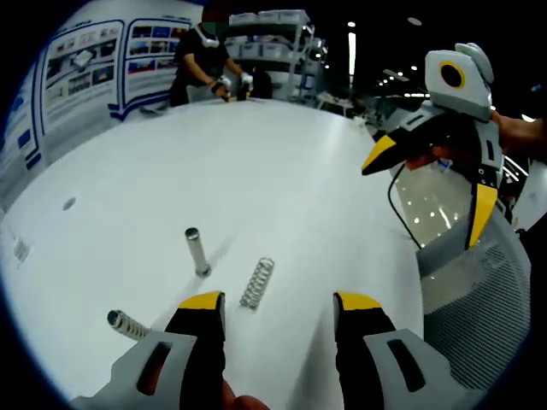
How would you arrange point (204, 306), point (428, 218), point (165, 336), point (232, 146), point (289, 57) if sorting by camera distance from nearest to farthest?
1. point (165, 336)
2. point (204, 306)
3. point (232, 146)
4. point (289, 57)
5. point (428, 218)

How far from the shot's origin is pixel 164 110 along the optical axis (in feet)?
2.205

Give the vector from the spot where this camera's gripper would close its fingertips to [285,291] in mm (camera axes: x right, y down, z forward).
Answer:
(6, 21, 47)

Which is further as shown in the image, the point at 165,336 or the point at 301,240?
the point at 301,240

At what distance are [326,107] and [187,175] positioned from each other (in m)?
5.559

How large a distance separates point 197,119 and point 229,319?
725mm

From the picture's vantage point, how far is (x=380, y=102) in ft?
14.717

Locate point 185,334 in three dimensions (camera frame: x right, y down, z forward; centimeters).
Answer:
(-4.2, 5.7, 6.0)

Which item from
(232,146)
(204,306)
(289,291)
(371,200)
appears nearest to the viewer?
(204,306)

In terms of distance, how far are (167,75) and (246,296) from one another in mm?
2582

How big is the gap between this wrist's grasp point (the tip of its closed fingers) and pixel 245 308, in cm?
5.1

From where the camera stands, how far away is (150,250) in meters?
0.166

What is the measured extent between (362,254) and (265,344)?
0.161 meters

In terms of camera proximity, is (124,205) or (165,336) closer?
(165,336)

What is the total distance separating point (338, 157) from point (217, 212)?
14.63 inches

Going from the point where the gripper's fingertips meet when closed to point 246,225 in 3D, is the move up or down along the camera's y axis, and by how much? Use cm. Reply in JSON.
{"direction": "up", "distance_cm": 3.8}

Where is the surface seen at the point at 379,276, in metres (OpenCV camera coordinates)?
(0.125, 0.082, 0.185)

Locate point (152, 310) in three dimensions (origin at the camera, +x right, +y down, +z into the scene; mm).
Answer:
(-113, 92, 118)

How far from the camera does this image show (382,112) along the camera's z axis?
459.7 centimetres

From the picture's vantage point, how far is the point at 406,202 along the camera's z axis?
2102mm

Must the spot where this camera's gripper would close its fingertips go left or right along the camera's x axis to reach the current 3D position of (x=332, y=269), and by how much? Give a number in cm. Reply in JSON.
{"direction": "right", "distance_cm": 6.0}

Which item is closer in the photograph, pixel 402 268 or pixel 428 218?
pixel 402 268

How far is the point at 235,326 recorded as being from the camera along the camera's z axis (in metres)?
0.128

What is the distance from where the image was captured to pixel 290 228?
0.755 feet

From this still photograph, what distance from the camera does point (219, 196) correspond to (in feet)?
0.852

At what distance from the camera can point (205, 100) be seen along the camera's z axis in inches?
44.66

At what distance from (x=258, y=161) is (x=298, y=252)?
23.1 centimetres
